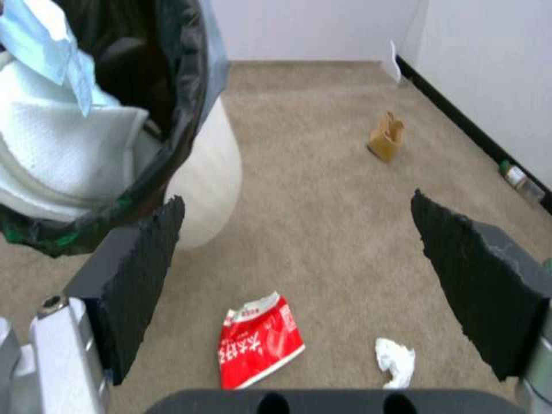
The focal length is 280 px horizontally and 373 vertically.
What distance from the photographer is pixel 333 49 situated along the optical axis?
1.296 m

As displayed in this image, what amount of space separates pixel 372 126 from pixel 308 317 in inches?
29.58

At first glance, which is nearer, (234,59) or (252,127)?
(252,127)

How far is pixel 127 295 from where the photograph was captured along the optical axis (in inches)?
3.23

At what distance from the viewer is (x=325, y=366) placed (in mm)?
535

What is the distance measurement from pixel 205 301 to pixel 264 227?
0.670 ft

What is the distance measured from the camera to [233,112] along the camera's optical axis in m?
0.905

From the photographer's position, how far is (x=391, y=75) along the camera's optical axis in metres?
1.489

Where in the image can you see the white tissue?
[396,361]

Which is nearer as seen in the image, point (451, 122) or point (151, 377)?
point (151, 377)

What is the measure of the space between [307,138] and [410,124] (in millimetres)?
571

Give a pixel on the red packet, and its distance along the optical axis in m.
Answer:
(260, 339), 0.504 m

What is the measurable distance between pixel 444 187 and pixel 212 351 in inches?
36.52

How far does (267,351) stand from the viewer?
49.8cm

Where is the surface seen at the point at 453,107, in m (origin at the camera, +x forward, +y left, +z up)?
(1.369, -0.874, 0.376)

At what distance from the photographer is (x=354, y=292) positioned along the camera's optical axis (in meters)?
0.647

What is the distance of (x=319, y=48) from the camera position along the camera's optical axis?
49.13 inches

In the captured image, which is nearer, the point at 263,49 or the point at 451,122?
the point at 263,49

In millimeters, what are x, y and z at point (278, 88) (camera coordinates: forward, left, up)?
(1078, -5, 347)
